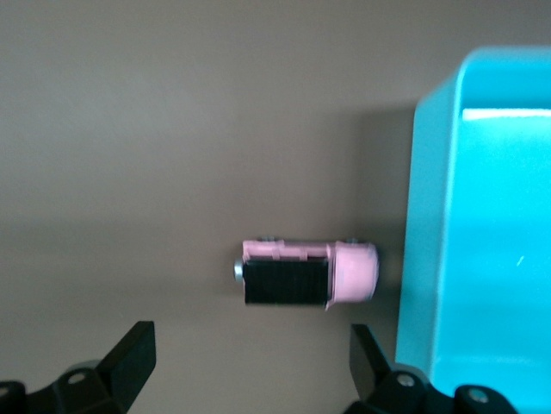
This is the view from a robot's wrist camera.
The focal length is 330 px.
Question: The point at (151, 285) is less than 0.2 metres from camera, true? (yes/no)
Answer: no

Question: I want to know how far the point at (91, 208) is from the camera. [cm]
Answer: 31.3 centimetres or so.

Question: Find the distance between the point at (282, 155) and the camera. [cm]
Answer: Close to 30.0 centimetres.

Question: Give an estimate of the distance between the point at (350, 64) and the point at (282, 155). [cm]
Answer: About 9.8 centimetres.

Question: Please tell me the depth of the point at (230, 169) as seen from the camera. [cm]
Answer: It's about 30.4 centimetres away.

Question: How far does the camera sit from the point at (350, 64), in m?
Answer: Looks like 0.288 metres.

